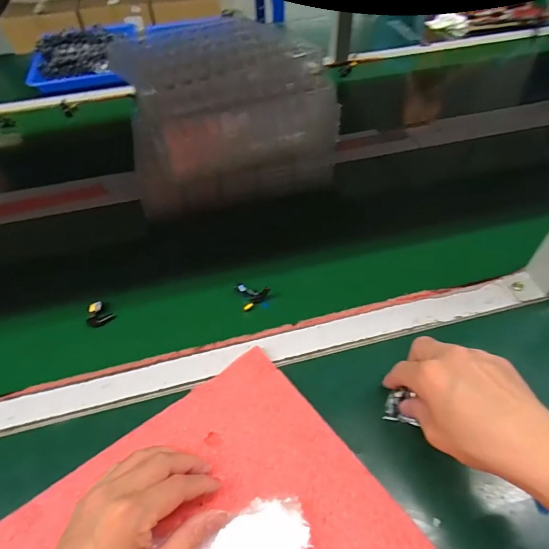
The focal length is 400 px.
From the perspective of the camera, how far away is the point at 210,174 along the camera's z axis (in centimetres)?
55.3

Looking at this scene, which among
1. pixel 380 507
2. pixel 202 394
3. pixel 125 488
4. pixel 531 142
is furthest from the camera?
pixel 531 142

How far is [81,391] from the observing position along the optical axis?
0.432 meters

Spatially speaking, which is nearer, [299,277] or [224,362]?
[224,362]

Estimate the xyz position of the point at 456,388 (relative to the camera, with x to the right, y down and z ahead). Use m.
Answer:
(0.140, 0.088, 0.306)

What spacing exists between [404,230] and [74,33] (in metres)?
0.967

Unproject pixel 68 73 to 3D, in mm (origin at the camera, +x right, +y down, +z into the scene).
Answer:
(-479, -467, 922)

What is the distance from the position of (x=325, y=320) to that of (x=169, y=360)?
18.7 centimetres

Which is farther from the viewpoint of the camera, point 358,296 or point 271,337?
point 358,296

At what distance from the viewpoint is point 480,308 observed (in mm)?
473

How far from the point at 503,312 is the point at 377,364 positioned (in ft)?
0.562

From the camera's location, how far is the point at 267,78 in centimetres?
55.4

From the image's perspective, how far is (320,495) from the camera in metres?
0.345

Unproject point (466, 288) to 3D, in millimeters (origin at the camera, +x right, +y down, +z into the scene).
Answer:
(241, 18, 497)

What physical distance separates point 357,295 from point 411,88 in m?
1.049

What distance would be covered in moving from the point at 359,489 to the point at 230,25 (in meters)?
0.679

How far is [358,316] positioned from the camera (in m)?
0.474

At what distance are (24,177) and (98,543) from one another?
3.826 ft

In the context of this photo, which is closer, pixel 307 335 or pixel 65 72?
pixel 307 335

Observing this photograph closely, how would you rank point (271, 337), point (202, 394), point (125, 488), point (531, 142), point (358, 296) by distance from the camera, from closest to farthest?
point (125, 488), point (202, 394), point (271, 337), point (358, 296), point (531, 142)

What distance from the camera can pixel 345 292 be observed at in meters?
0.545

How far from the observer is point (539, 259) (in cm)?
47.0

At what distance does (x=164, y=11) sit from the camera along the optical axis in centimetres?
199.1
